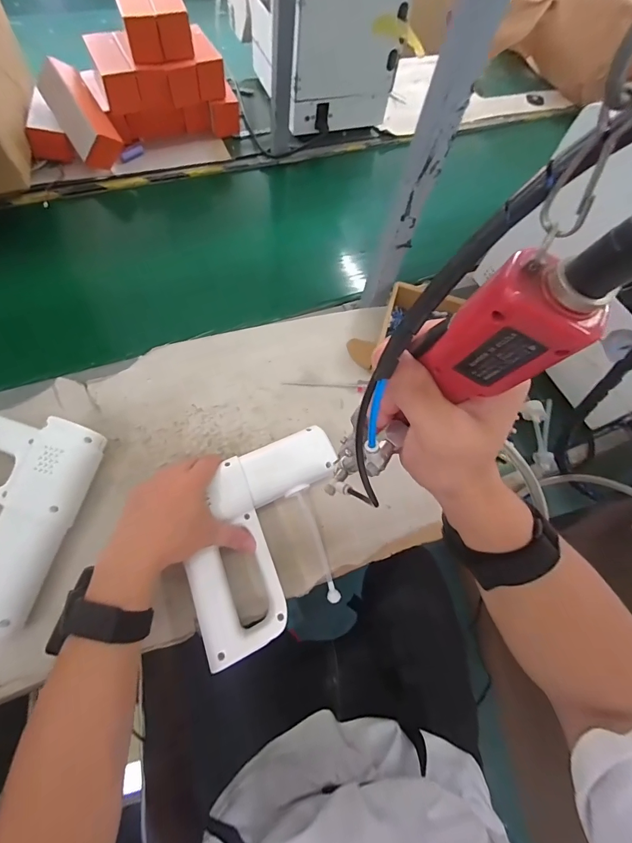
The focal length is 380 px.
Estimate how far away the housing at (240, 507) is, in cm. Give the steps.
Edges: (316, 426), (212, 672)
True size ~ 29.2 cm
Size in the image = sqrt((316 - 212)**2 + (672 - 426)**2) = 267 px
Distance from the camera = focal length * true size / size in the image = 380 * 29.2 / 267 = 41.6 cm
